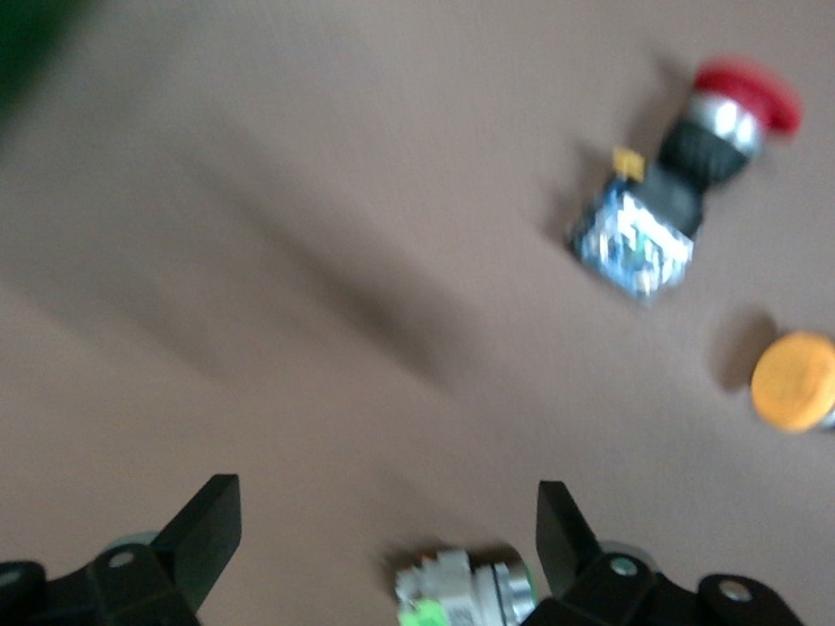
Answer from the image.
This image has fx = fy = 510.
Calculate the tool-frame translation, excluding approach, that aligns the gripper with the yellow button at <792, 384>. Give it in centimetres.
right by 15.4 centimetres / up by 3.4 centimetres
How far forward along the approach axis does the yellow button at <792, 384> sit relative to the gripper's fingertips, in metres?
0.033 metres
